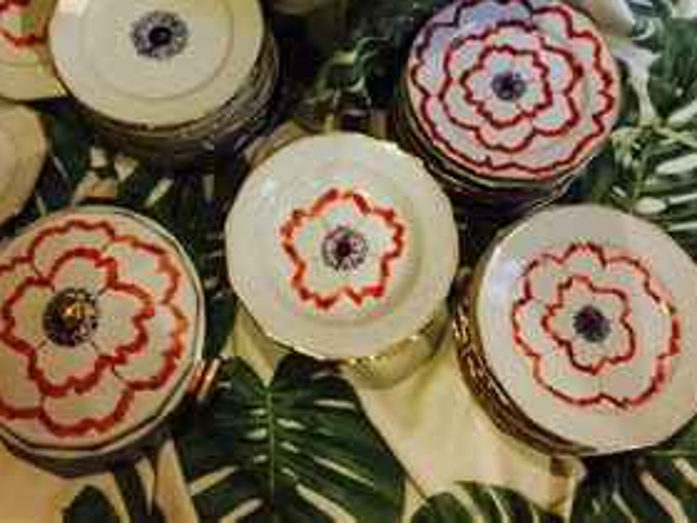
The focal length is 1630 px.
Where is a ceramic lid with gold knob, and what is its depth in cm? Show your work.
Location: (83, 332)
Edge pixels: (6, 439), (160, 227)
Span in pixels = √((160 - 6)² + (439 - 227)²) = 262 px
Actual span ≈ 24.0 cm
Distance = focal length · actual span / span in pixels = 1630 · 24.0 / 262 = 149.3 cm
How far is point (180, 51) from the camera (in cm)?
158.9
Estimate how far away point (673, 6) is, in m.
1.664
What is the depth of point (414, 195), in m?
1.575
